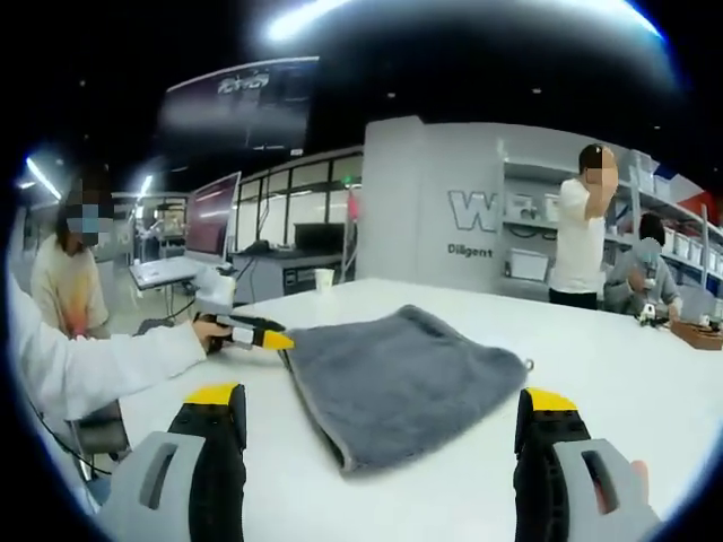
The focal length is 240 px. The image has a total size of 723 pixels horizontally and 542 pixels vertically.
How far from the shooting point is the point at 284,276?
2.232 meters

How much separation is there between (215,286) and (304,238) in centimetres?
368.7

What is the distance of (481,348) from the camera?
1.323 ft

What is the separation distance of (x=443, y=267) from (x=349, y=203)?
1377 millimetres

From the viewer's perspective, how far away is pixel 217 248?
527 millimetres

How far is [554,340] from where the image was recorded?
482 mm

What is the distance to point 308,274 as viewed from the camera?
2577mm

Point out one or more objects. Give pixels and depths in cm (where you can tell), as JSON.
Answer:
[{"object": "cup", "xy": [324, 279], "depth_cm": 84.8}, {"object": "person", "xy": [68, 277]}, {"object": "towel", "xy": [395, 378], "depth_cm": 32.8}]

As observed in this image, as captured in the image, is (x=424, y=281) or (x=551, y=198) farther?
(x=424, y=281)

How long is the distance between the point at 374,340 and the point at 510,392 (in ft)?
0.881

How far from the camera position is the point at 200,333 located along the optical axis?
0.993ft

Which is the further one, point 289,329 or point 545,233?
point 545,233

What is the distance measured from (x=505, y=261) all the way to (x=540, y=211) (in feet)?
2.198

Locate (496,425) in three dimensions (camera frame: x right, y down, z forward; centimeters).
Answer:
(14.9, 17.8, 22.8)

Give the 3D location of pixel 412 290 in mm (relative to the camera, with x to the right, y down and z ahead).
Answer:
(158, 39, 1006)

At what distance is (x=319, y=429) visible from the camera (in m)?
0.224

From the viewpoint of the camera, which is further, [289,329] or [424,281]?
[424,281]

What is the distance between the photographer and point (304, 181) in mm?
4143
